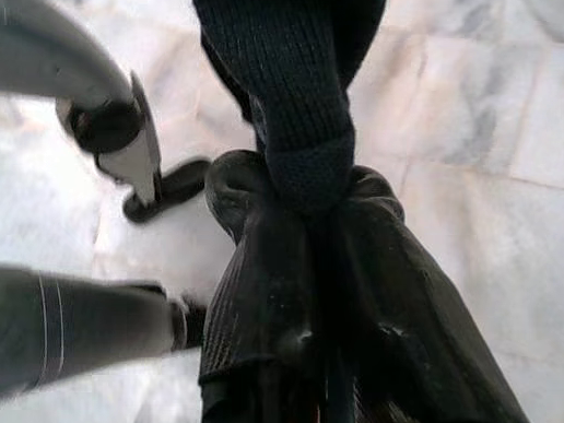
1. Based on this photo, what's the distance between the point at (0, 352) and the point at (119, 125) in centimeters? Format: JSON
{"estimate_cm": 29.3}
2. Based on this photo, what's the distance between the point at (1, 129) and the point at (129, 376) in centimeters? Format: JSON
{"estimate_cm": 55.1}
3. Based on this photo, what's the distance between the point at (61, 404) and the point at (530, 343) in centimeters? Format: JSON
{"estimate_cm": 82.3}
4. the point at (129, 376) further from lens than the point at (119, 125)
Format: JSON
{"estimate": true}
